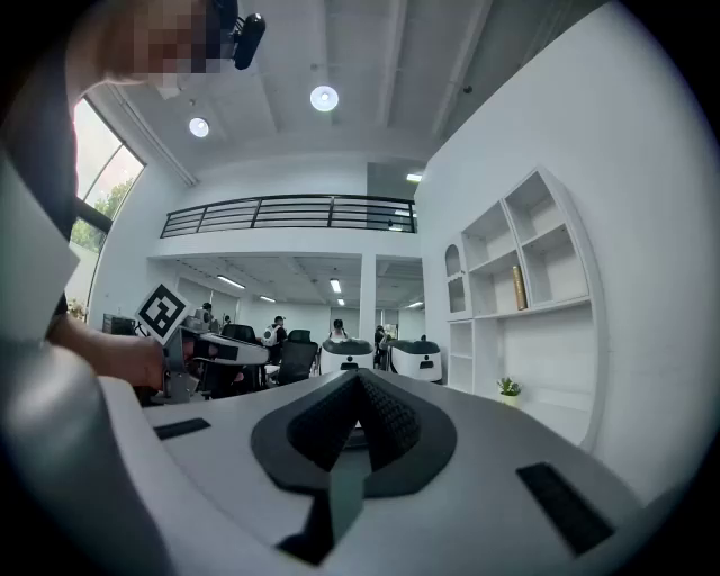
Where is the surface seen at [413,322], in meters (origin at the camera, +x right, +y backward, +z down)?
(2.025, -6.225, 1.436)

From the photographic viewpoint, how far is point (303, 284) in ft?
15.420

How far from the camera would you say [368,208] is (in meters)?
3.204

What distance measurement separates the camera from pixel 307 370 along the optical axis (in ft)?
5.985

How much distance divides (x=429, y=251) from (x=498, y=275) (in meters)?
1.409

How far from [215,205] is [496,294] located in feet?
16.538

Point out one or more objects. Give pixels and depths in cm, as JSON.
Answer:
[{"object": "book", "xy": [519, 287], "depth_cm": 66.5}]

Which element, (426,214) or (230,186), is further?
(230,186)

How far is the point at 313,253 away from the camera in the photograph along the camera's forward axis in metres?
2.699

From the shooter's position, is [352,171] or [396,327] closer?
[352,171]

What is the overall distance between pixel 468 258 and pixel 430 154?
3.967 meters

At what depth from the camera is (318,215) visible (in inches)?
119.06

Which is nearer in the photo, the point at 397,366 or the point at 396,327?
the point at 397,366

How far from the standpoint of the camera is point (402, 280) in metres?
4.257

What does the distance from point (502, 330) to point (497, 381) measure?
0.365 meters

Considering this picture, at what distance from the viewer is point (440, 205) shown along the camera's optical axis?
79.80 inches

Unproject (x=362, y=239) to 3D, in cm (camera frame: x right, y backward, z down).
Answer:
(4.5, -273.2, -74.6)

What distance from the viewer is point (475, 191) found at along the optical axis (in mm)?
1314
